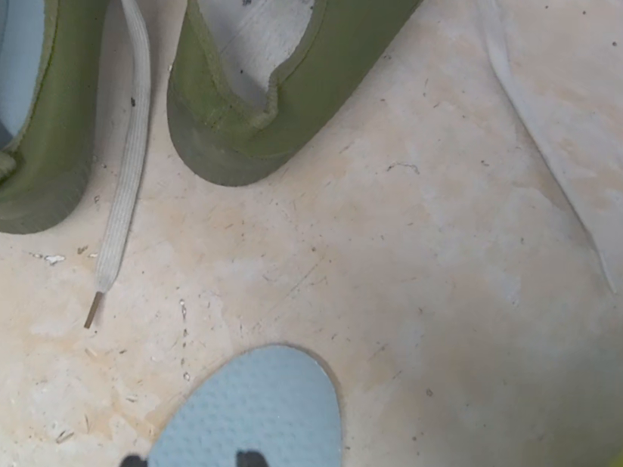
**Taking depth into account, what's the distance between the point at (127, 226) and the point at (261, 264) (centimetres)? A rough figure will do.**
7 cm

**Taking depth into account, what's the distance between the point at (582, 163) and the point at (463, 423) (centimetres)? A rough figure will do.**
14 cm

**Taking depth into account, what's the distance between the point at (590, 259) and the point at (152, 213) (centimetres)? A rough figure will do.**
22 cm

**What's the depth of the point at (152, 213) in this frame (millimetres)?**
247 mm

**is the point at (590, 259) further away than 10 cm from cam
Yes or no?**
Yes

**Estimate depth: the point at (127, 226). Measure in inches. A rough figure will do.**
10 in

